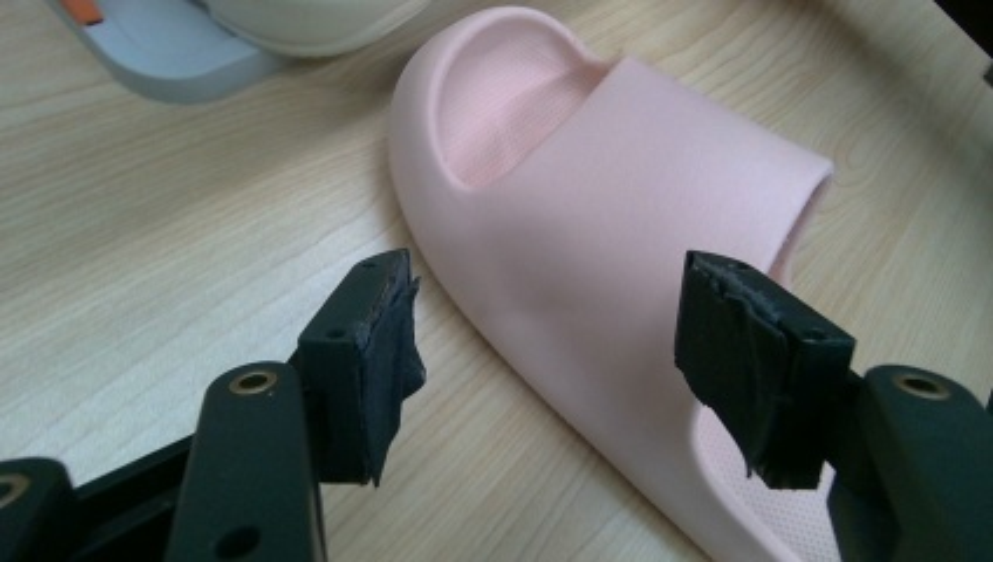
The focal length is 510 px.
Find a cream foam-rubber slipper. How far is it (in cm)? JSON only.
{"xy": [577, 169], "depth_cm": 14.9}
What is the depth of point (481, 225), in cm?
15.5
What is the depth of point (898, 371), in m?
0.07
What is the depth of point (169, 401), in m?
0.14
